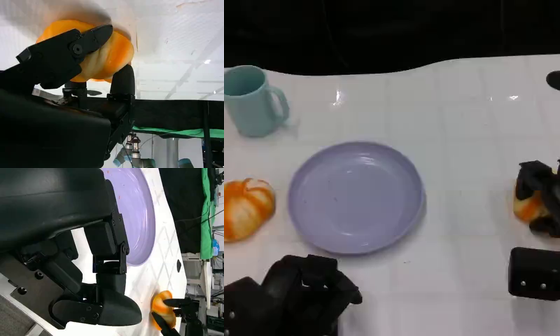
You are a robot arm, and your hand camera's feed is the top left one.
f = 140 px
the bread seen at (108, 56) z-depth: 5.0 in
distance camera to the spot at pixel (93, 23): 5.4 in
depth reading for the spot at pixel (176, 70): 8.8 in
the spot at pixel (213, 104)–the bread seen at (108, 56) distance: 29.5 in
